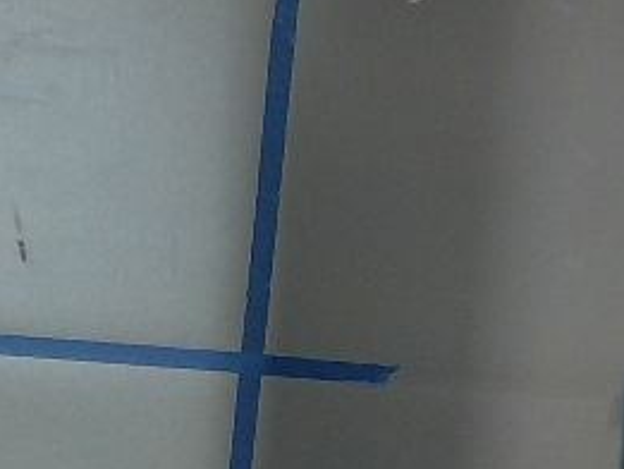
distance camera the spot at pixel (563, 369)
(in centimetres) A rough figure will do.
~50 cm

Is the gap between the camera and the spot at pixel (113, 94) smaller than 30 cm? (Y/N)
N

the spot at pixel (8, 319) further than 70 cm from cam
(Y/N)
N

